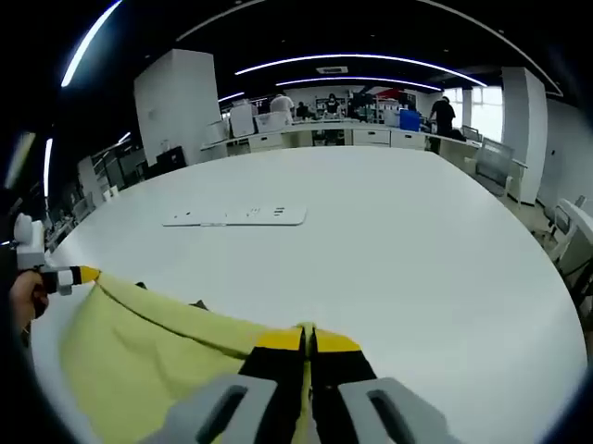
Q: Work out how far the point at <233, 321> is from the flat white template near <236, 216>.
Options: 12.0 cm | 20.4 cm | 34.7 cm
A: 20.4 cm
Q: Tell me the distance between the camera and the flat white template near <236, 216>.
Options: 16.7 cm | 30.1 cm
A: 30.1 cm
Q: I want to know how far the point at <233, 321> is from the camera.
Options: 24.1 cm | 13.1 cm
A: 13.1 cm
